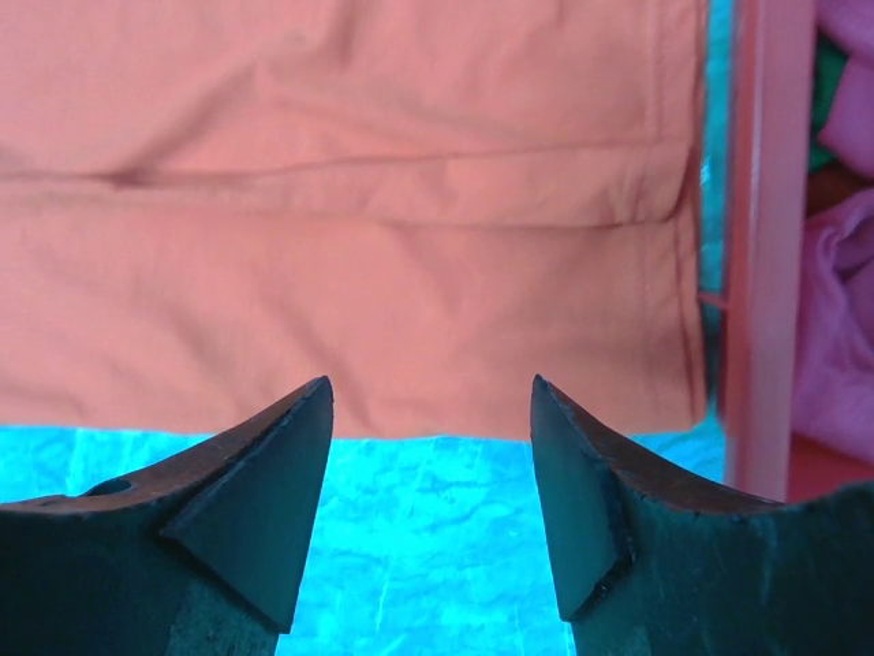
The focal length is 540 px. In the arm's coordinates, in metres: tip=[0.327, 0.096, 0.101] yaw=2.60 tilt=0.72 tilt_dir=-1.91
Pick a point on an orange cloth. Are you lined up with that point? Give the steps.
Orange cloth: at (426, 204)
Going straight down, the gripper lands at: (474, 331)
Error right in the image ≈ -0.020 m
Error up in the image ≈ 0.055 m
Image right, in the arm's axes = (cos(yaw), sin(yaw)) = (cos(2.60), sin(2.60)) = (-0.857, 0.516)
Image up, in the arm's axes = (-sin(yaw), cos(yaw)) = (-0.516, -0.857)
Move = error right × image right + error up × image up = -0.020 × (-0.857, 0.516) + 0.055 × (-0.516, -0.857) = (-0.011, -0.057) m
New position = tip + move = (0.327, 0.096) + (-0.011, -0.057) = (0.316, 0.039) m
Length of the move = √((-0.011)² + (-0.057)²) = 0.058 m
Lined up (within 0.02 m)? 0.058 ≥ 0.02, so no
